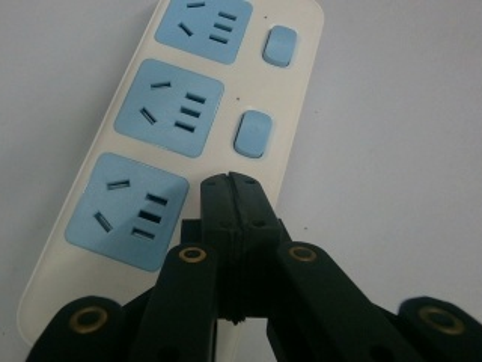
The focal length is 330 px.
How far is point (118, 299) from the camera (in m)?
0.105
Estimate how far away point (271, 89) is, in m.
0.132
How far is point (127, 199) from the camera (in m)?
0.114
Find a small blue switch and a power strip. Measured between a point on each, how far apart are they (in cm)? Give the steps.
Small blue switch: pixel (282, 35), depth ≈ 13.7 cm
Power strip: pixel (201, 121), depth ≈ 12.5 cm
Gap across the image ≈ 5.1 cm
Depth gap = 13.7 − 12.5 = 1.2 cm
Distance = √(gap across the image² + depth gap²) = √(5.1² + 1.2²) = 5.2 cm
